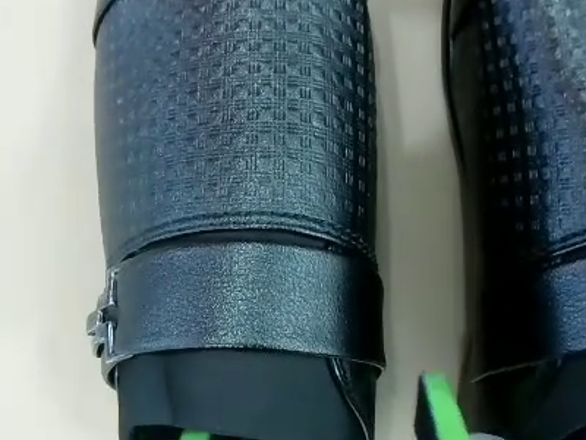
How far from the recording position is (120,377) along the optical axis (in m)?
0.113

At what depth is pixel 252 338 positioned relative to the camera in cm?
10.5

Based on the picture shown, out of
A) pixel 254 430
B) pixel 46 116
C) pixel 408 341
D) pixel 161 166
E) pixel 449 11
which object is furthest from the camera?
pixel 408 341

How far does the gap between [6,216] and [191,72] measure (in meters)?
0.126

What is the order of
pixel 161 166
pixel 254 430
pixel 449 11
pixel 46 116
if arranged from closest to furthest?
pixel 254 430
pixel 161 166
pixel 449 11
pixel 46 116

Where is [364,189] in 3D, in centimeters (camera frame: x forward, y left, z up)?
(12.6, -1.7, 0.7)

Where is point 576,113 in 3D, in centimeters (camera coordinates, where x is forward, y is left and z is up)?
(11.6, -6.9, 2.7)

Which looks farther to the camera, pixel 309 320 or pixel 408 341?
pixel 408 341

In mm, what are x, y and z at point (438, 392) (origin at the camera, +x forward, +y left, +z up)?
(127, -37, -44)

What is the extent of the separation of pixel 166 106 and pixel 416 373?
150 mm

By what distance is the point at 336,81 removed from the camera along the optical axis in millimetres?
125

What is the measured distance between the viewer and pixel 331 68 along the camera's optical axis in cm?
12.5

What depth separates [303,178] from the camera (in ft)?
0.381

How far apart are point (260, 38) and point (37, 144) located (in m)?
0.114

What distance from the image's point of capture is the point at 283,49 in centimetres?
12.1

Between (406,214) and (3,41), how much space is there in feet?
0.548

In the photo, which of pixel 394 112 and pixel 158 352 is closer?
pixel 158 352

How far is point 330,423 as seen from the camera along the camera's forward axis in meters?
0.103

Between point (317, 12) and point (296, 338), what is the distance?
0.078m

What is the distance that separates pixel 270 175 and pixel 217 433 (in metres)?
0.055

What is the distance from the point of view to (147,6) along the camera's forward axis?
129 millimetres

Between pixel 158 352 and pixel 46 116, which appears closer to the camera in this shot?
pixel 158 352

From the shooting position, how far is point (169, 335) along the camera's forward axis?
10.8 centimetres
